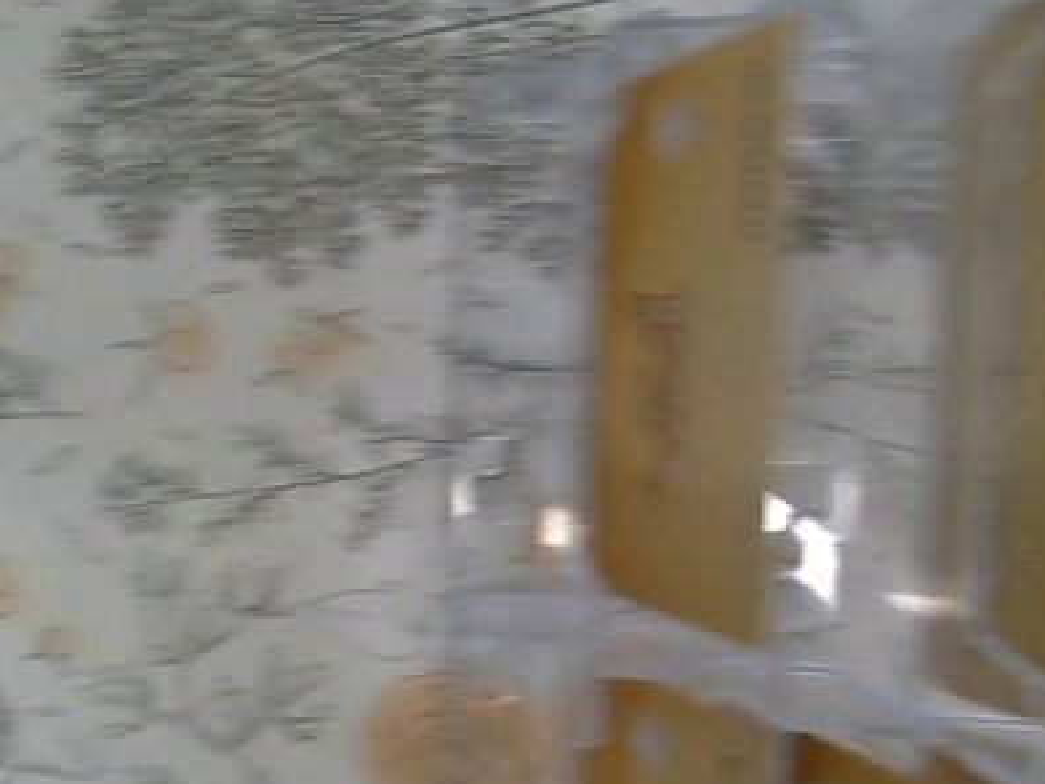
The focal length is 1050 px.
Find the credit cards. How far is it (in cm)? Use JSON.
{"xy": [694, 356], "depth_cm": 15.4}
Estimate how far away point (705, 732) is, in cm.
15.3
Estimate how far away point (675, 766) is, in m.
0.16
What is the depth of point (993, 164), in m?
0.13
